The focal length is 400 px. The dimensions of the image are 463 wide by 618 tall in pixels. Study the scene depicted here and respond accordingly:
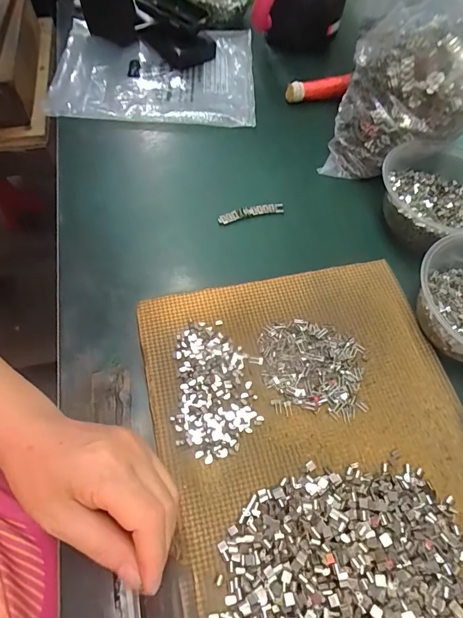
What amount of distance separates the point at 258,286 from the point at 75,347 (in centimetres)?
18.1

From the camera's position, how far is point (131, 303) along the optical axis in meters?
0.382

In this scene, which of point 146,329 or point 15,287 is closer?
point 146,329

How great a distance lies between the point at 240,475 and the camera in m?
0.309

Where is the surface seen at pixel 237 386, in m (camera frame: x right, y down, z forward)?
(0.005, 0.066, 0.341)

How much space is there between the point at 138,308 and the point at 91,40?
449 millimetres

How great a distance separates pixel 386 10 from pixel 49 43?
52.2 centimetres

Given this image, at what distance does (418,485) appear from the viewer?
0.310 meters

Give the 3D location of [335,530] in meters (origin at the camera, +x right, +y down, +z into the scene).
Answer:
(0.073, 0.156, 0.279)

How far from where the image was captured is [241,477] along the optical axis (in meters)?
0.308

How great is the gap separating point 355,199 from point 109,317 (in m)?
0.316

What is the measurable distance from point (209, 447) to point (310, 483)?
8.2 cm

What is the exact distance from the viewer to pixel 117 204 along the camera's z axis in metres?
0.456

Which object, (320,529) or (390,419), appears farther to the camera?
(390,419)

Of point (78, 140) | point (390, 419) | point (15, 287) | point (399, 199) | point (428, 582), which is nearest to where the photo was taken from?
point (428, 582)

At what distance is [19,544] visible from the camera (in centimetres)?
33.3

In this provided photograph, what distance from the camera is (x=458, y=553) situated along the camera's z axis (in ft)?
0.949

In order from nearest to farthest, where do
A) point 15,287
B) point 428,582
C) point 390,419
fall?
point 428,582 → point 390,419 → point 15,287

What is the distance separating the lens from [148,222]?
17.30 inches

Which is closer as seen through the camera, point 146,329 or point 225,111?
point 146,329

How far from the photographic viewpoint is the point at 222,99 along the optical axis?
0.531m

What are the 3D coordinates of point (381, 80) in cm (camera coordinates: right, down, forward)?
(15.7, -24.0, 41.6)

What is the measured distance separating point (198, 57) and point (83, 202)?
288 millimetres
